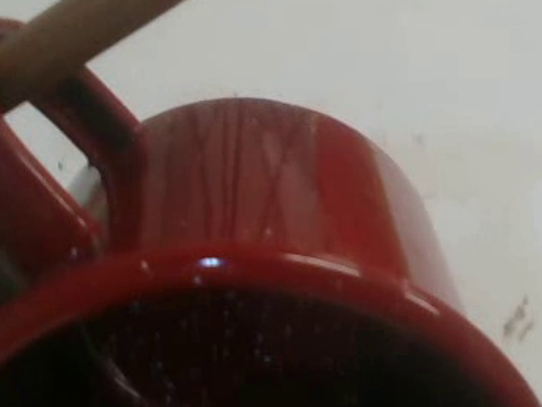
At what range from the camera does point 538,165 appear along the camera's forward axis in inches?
18.83

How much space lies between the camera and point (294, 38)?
0.54m

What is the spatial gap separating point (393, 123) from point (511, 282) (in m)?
0.11

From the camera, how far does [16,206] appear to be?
0.14 m

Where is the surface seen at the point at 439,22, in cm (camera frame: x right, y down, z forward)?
(9.6, -10.3, 54.1)

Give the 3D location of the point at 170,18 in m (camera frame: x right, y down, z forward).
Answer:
(-0.057, -0.106, 0.553)

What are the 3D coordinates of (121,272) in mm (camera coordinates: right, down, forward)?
(-19, 9, 122)

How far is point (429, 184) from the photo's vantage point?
47.4 cm

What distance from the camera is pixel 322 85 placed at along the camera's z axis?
0.52 metres

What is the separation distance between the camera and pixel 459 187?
472 millimetres

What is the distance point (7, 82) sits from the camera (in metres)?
0.14

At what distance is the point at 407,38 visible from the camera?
535 mm

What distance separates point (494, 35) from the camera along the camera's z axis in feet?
1.75
